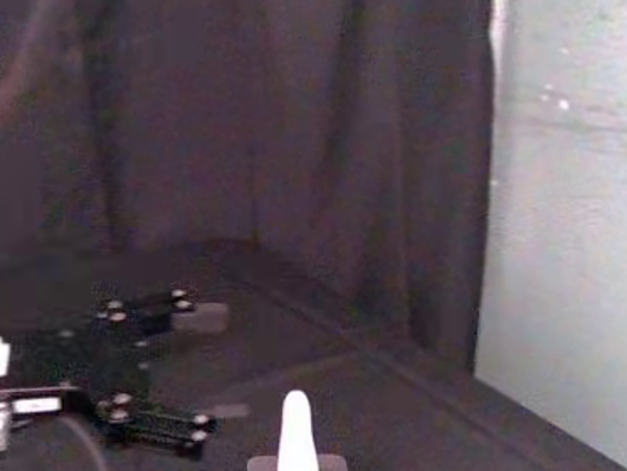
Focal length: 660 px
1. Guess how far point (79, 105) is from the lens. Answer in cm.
It's roughly 76.0cm from the lens.
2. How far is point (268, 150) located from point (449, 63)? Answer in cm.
I'd say 25.3cm.
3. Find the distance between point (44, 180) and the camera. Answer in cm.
Roughly 77.3cm.
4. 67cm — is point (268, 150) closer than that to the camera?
No
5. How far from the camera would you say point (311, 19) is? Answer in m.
0.813m from the camera.
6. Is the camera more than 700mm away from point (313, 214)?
Yes
